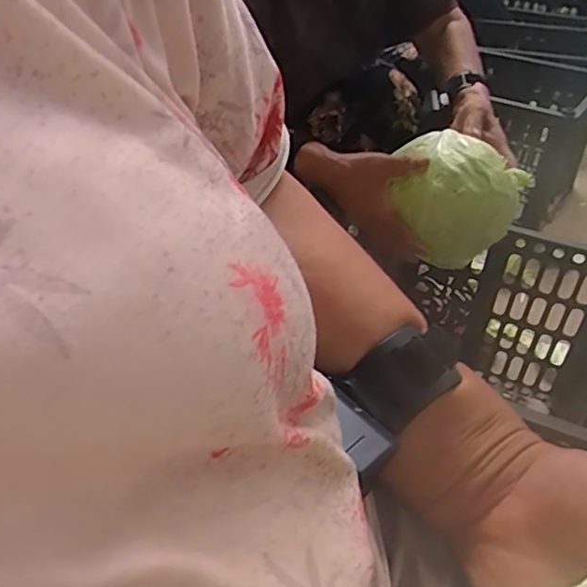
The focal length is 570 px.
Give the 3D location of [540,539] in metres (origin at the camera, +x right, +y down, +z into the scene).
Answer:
(0.100, 0.100, 0.231)

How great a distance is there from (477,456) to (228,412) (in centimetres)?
16.6

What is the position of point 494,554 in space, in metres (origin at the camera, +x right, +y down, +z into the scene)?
(0.084, 0.109, 0.238)

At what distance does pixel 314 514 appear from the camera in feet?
0.562

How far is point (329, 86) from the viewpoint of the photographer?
2.873ft

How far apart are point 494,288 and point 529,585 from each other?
682 millimetres

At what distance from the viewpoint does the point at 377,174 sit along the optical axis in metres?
0.648

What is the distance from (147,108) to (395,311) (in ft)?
0.554

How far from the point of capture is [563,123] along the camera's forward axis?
4.523 ft

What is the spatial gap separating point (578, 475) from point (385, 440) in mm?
84

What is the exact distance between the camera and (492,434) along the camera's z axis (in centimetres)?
25.8

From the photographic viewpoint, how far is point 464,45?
0.865m

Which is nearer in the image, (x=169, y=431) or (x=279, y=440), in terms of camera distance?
(x=169, y=431)

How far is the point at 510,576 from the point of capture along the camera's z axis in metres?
0.230

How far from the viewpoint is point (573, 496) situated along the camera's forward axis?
23.5 centimetres

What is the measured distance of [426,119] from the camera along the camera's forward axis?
2.784 ft

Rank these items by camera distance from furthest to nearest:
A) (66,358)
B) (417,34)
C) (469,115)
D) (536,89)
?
(536,89) > (417,34) > (469,115) > (66,358)

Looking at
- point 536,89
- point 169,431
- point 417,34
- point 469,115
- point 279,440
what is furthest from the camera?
point 536,89

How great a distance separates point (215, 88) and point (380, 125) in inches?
26.06

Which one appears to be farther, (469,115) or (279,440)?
(469,115)

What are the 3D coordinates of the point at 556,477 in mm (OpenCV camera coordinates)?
(112, 79, 243)

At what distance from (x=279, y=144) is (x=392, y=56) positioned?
105.5 cm

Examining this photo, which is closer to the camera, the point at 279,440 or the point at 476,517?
the point at 279,440
